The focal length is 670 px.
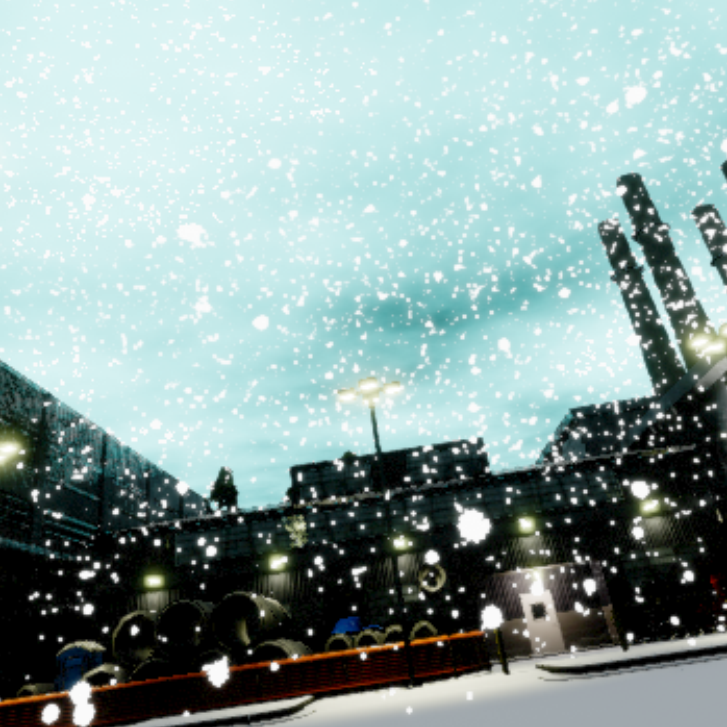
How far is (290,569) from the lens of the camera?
112ft

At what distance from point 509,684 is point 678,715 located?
37.0 feet

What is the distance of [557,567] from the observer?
1383 inches

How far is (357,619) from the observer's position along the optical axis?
2927cm

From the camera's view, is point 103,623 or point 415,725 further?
point 103,623

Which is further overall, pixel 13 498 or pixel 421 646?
pixel 13 498

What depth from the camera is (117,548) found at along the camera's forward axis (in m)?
35.1

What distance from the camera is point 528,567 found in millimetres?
33057

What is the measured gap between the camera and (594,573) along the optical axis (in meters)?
34.7

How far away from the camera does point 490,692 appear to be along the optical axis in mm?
19031

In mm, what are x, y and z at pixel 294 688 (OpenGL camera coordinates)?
(-2329, -10398, -24285)

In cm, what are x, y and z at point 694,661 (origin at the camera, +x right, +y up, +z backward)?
(838, -730, -1885)

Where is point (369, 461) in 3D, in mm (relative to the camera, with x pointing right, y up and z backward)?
(281, -5093, -38743)

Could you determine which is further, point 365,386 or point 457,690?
point 365,386

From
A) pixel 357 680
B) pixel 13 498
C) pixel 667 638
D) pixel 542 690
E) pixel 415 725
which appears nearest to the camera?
pixel 415 725

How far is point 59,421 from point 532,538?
2580cm

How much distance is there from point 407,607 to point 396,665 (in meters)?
9.07

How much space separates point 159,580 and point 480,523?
33903mm

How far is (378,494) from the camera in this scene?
3495cm

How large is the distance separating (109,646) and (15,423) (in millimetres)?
11337

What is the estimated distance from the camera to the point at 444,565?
33.8 meters

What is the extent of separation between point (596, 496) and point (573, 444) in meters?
27.4

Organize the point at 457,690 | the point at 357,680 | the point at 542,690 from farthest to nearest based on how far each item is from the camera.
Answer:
the point at 357,680
the point at 457,690
the point at 542,690
